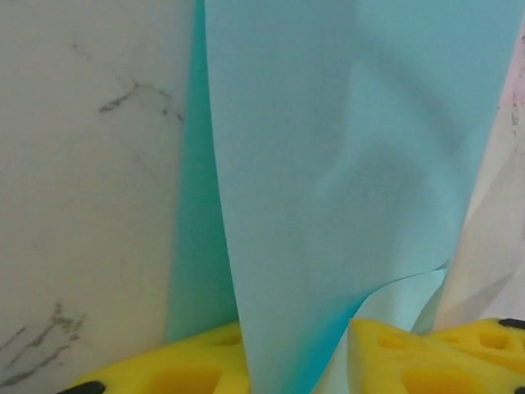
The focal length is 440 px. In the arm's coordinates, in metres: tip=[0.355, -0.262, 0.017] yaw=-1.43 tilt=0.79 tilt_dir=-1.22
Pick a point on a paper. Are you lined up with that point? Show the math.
Paper: pixel (352, 161)
Going straight down, the gripper lands at: (310, 340)
Error right in the image ≈ 0.016 m
Error up in the image ≈ 0.036 m
Image right, in the arm's axes = (cos(yaw), sin(yaw)) = (cos(-1.43), sin(-1.43)) = (0.140, -0.990)
Image up, in the arm's axes = (-sin(yaw), cos(yaw)) = (0.990, 0.140)
Move = error right · image right + error up · image up = 0.016 · (0.140, -0.990) + 0.036 · (0.990, 0.140) = (0.038, -0.011) m
Goal = tip + move = (0.355, -0.262) + (0.038, -0.011) = (0.393, -0.273) m
Distance to move = √(0.038² + (-0.011)²) = 0.040 m
Lined up (within 0.02 m)? 0.040 ≥ 0.02, so no
